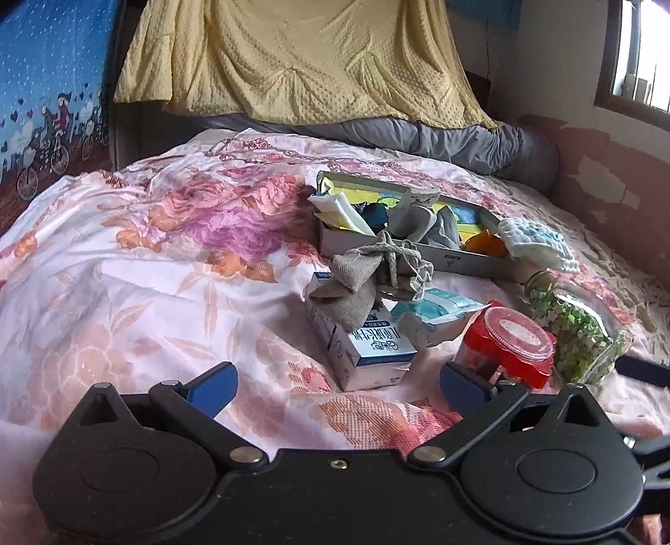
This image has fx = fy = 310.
1. Would the surface at x=212, y=43 be farther from the viewpoint than the surface at x=551, y=199? Format: JSON
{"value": false}
2. What distance separates the surface at x=184, y=258 from the surface at x=212, y=43 in metres? Format: JSON
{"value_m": 1.226}
3. the surface at x=184, y=258 further than 0.13 m from cam
Format: JSON
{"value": true}
4. The surface at x=369, y=336 is how far from the camera in metres? Format: JSON
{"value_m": 0.233}
